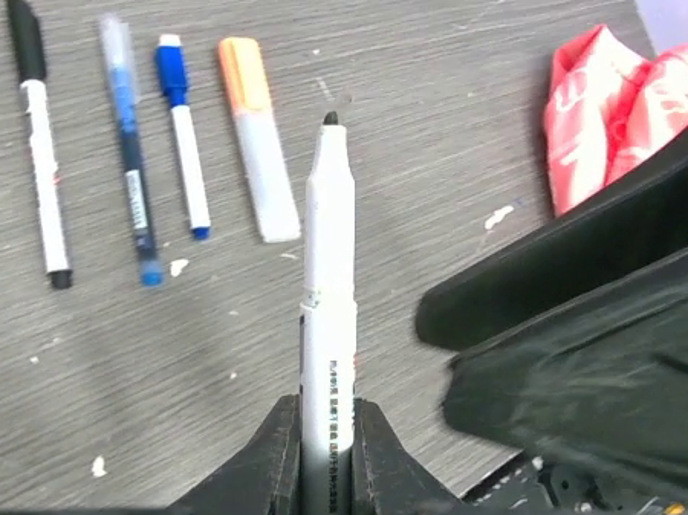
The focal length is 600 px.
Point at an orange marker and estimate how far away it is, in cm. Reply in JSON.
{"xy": [240, 55], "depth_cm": 32.8}
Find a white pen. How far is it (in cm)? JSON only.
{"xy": [327, 310], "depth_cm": 10.1}
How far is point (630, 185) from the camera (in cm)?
13.5
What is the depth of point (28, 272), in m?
0.276
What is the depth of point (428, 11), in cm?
42.7
